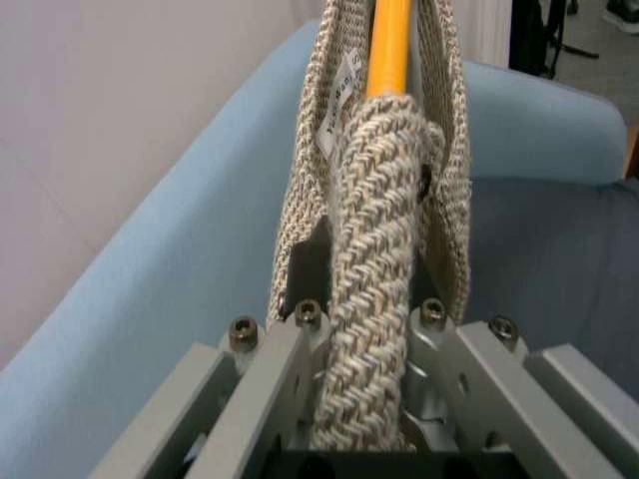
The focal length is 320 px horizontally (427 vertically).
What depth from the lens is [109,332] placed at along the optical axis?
448mm

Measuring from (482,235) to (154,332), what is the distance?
601mm

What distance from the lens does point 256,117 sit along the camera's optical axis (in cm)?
65.0

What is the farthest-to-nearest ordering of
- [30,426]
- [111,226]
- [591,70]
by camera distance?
[591,70], [111,226], [30,426]

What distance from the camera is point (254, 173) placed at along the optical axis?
0.629 metres

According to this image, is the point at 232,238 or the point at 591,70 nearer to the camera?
the point at 232,238

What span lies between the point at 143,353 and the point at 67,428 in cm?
10.6

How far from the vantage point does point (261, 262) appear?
0.649 meters

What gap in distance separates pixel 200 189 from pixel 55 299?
250 millimetres

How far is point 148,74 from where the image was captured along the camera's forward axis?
56.6cm

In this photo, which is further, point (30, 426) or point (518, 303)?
point (518, 303)

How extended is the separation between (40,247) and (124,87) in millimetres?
227

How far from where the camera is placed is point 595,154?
628 mm

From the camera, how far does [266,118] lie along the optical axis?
25.89 inches

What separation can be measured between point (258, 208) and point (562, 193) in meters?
0.617

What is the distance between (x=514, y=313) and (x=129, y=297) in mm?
615

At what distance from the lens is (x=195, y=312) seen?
54.1 centimetres

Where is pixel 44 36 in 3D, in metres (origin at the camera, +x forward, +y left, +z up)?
(0.438, 0.371, 0.210)

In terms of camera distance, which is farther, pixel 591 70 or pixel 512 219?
pixel 591 70

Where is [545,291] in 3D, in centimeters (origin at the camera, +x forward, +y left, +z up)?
(56.2, -40.3, -6.6)

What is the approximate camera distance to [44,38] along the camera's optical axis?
0.439 m

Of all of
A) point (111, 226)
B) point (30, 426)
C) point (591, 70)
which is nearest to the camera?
point (30, 426)

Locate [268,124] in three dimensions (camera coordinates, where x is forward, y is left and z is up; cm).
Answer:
(65.8, 9.8, 18.0)
